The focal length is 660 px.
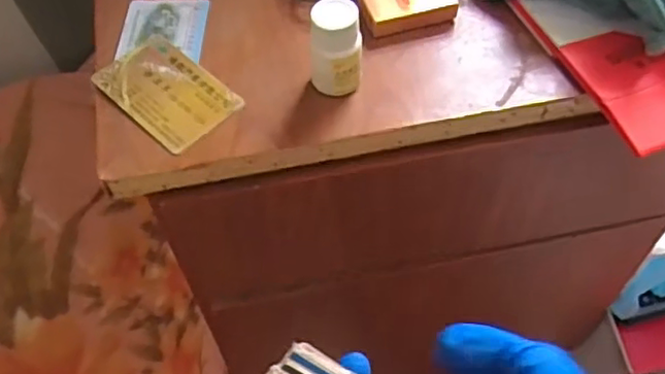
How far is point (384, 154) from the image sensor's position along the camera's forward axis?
1.312 ft

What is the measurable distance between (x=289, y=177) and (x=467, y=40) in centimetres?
14.3

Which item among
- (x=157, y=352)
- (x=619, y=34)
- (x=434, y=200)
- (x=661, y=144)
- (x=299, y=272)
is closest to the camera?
(x=661, y=144)

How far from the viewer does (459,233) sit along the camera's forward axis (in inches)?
19.28

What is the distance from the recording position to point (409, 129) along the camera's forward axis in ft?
1.258

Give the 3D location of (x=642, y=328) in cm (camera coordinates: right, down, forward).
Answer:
(37.5, 17.1, 80.2)

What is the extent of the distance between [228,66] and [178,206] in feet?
0.303

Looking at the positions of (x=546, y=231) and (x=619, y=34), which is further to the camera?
(x=546, y=231)

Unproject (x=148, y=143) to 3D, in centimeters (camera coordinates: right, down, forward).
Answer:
(-10.5, -2.5, 37.5)

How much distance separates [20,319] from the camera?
3.007 feet

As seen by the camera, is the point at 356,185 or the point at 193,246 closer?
the point at 356,185

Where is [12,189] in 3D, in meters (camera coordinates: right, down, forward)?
(-0.466, 0.003, 0.946)

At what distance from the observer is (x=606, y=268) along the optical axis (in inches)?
25.40

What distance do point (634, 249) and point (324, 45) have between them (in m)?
0.401

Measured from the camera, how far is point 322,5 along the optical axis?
36.0 centimetres

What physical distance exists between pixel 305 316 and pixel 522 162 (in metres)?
0.224

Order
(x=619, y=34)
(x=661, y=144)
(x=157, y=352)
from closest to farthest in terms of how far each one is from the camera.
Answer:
(x=661, y=144)
(x=619, y=34)
(x=157, y=352)

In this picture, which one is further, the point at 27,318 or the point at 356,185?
the point at 27,318

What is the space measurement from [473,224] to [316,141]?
0.164m

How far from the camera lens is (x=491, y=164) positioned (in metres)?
0.427

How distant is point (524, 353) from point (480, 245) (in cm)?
24.8

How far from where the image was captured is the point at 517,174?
0.440 meters

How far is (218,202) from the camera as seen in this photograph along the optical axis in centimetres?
39.6
